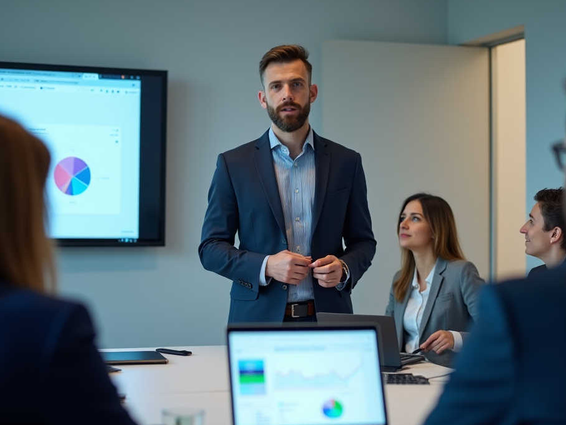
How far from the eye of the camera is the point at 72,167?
403 centimetres

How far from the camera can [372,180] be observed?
445 centimetres

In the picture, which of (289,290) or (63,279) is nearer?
(289,290)

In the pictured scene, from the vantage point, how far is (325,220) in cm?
285

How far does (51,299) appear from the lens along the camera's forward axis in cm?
106

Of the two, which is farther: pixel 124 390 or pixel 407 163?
pixel 407 163

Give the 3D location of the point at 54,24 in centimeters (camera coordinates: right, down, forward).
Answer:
(-137, -113, 409)

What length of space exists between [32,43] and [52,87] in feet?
1.06

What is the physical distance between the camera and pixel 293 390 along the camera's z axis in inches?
59.0

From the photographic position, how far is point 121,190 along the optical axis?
408 centimetres

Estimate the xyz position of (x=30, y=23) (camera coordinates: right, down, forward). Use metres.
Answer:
(-1.50, -1.13, 4.06)

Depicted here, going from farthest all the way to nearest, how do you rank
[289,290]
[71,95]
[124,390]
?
[71,95]
[289,290]
[124,390]

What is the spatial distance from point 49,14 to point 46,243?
332 centimetres

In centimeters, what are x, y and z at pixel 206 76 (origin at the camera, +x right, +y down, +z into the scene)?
(-48, -86, 430)

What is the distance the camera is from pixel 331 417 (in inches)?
58.7

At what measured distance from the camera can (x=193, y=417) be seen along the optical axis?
1.44 metres

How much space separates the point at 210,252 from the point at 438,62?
8.40ft

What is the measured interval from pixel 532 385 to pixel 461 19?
4154 millimetres

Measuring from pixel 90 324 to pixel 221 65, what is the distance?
3428mm

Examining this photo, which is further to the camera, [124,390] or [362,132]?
[362,132]

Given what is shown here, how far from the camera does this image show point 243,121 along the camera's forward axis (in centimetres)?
434

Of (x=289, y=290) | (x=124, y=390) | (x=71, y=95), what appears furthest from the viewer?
(x=71, y=95)

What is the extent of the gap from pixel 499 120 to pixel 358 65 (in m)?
1.08
